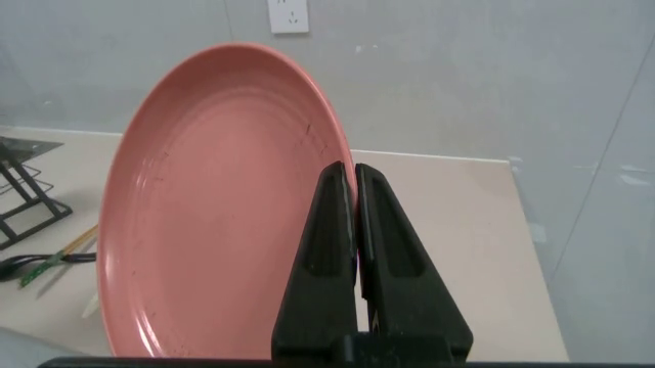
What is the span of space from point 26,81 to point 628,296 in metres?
1.73

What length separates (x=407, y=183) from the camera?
0.73m

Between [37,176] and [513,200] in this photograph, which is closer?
[513,200]

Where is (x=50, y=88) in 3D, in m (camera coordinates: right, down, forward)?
(-0.801, -0.285, 0.978)

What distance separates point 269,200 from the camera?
6.28 inches

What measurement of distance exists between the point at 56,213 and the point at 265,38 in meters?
0.58

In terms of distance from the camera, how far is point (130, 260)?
0.20m

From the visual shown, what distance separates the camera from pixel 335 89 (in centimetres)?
73.1

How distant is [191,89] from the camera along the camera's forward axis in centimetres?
17.9

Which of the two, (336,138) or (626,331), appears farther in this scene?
(626,331)

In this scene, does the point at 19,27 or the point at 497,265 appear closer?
the point at 497,265

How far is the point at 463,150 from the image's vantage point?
722 millimetres

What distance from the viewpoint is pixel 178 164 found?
0.627 feet

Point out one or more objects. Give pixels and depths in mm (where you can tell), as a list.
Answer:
- pale counter [462,225]: 606 mm
- pink plate [205,204]: 181 mm
- white wall socket [290,15]: 679 mm
- black wire rack [27,196]

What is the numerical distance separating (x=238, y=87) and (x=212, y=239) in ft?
0.26

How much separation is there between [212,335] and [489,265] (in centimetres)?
48.2

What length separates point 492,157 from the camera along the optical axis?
0.71 meters

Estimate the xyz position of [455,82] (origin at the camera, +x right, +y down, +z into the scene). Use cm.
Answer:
(26.2, -20.3, 65.8)
